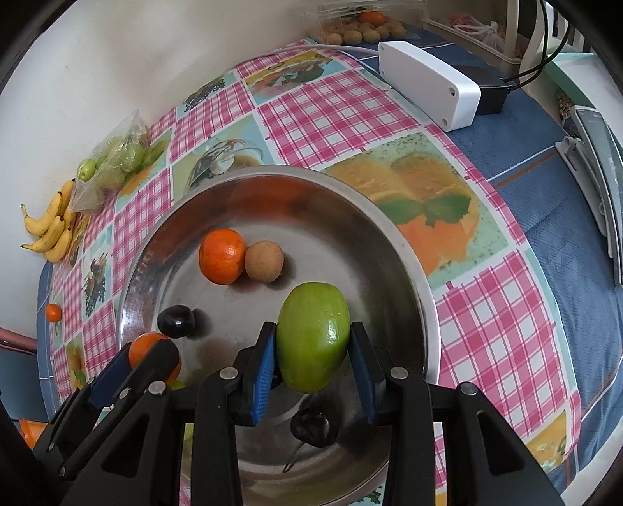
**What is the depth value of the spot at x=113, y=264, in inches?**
The camera is 8.9 in from the spot at x=113, y=264.

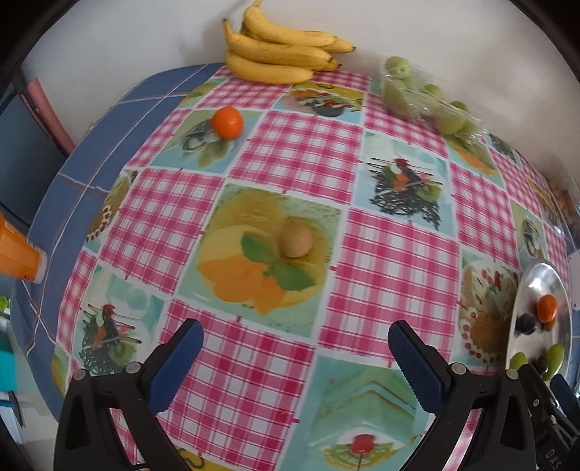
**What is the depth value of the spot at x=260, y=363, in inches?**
The camera is 5.9 in from the spot at x=260, y=363.

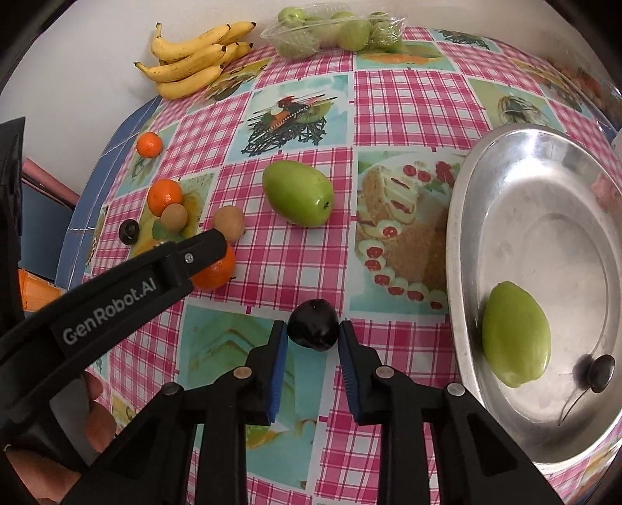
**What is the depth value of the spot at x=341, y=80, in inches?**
The camera is 7.5 in from the spot at x=341, y=80.

